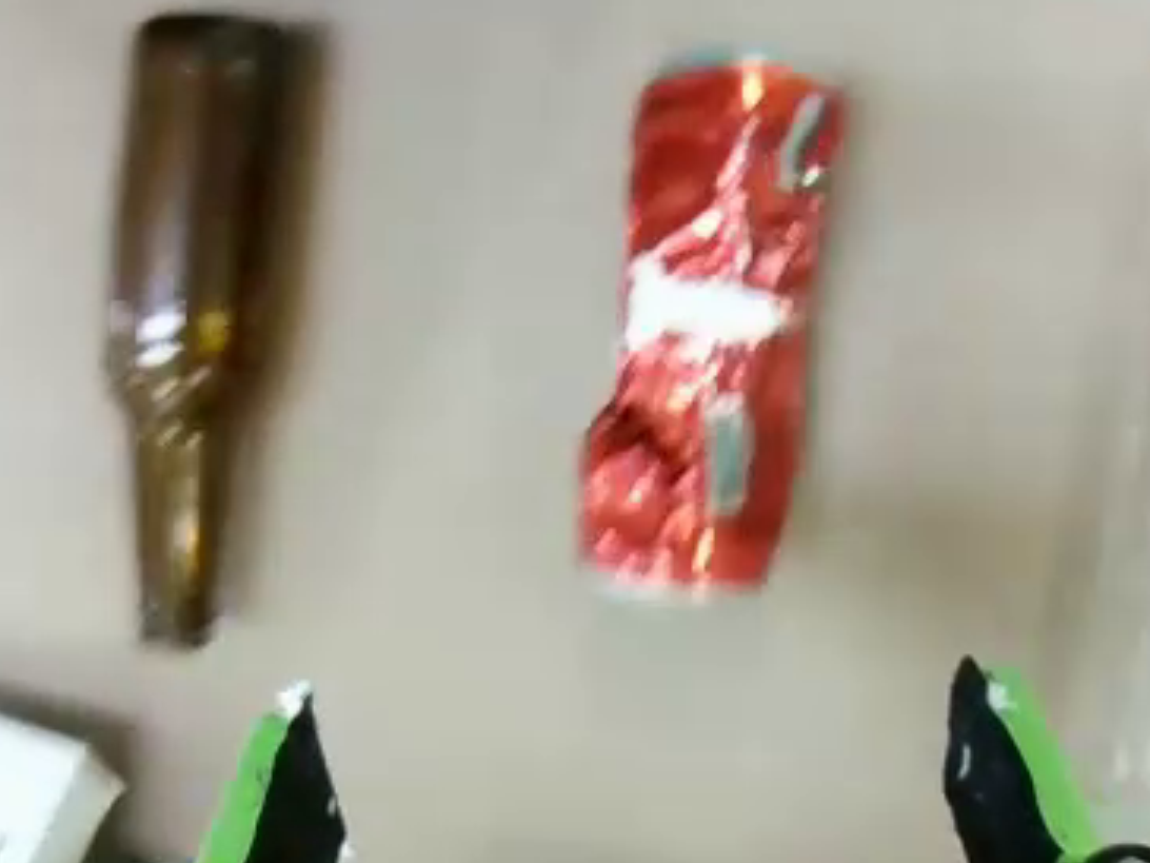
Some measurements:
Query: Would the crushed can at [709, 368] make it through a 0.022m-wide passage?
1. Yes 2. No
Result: 2
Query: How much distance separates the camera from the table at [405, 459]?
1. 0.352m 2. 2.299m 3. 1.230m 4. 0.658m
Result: 1
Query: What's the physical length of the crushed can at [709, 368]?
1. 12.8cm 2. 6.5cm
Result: 1
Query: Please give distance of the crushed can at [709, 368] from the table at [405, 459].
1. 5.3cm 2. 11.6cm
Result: 2
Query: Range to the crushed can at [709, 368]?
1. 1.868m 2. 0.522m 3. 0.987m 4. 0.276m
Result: 4
